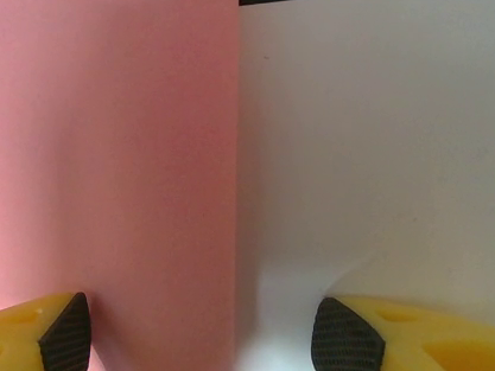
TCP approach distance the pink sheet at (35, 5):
2 cm
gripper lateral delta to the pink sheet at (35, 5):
3 cm left
